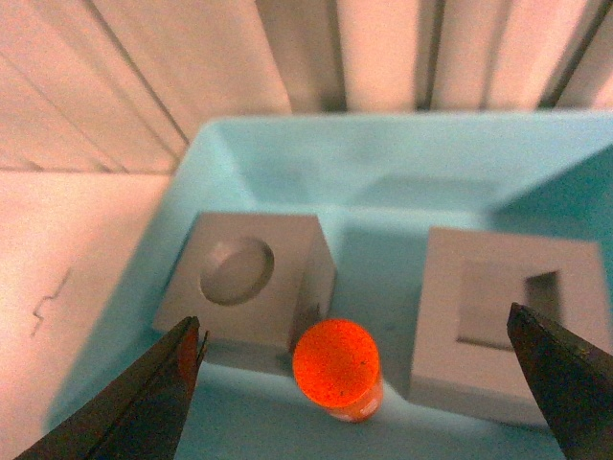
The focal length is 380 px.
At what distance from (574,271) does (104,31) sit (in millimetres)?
341

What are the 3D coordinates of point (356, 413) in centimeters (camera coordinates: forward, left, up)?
(21.4, -2.8, -10.1)

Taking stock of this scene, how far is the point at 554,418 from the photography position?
0.09m

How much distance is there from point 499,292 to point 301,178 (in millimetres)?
187

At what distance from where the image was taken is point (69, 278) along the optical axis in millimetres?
386

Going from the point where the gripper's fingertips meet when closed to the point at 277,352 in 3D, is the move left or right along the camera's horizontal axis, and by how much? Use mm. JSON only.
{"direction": "left", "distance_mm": 25}

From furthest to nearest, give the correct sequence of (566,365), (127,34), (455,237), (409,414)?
(127,34)
(409,414)
(455,237)
(566,365)

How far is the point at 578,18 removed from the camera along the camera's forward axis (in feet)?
0.71

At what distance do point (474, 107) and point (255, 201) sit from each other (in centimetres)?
20.7

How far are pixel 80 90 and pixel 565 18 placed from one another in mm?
362

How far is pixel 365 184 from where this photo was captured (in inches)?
12.80

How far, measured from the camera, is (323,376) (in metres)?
0.20

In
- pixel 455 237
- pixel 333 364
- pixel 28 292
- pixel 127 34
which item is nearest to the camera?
pixel 333 364

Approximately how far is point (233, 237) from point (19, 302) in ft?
0.92

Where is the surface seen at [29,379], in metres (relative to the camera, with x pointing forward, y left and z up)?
(0.334, 0.246, -0.128)

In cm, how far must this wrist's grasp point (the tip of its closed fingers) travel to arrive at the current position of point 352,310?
20.8

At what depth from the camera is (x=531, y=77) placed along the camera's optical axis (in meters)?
0.24

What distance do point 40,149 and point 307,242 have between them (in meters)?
0.36

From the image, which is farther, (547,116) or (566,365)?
(547,116)

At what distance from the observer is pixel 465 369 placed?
18.4cm

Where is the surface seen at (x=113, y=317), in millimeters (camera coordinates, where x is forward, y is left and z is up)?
(228, 117, -50)

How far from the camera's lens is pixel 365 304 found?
11.96 inches

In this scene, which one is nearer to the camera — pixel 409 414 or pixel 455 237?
pixel 455 237

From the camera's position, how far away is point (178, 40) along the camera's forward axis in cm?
26.8

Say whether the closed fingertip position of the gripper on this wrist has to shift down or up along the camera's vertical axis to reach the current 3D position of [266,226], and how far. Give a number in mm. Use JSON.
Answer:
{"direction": "up", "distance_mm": 28}

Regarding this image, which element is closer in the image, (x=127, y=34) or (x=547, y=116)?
(x=547, y=116)

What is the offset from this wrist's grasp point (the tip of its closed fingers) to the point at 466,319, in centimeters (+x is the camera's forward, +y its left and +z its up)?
(10.2, -7.7, -2.3)
